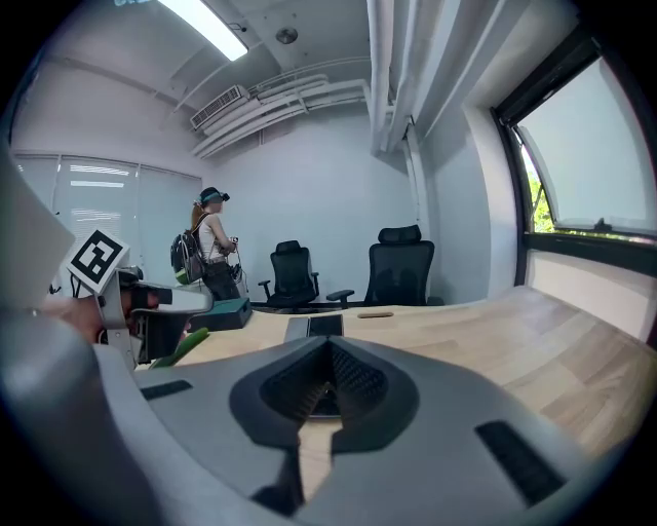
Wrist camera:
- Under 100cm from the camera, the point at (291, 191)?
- Nope.
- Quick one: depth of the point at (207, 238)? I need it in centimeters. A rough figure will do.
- 105cm.
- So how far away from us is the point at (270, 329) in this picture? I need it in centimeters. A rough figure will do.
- 44cm.
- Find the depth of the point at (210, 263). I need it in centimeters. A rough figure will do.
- 107cm.
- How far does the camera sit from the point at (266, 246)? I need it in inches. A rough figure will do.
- 79in.
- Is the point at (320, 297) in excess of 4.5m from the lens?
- Nope.
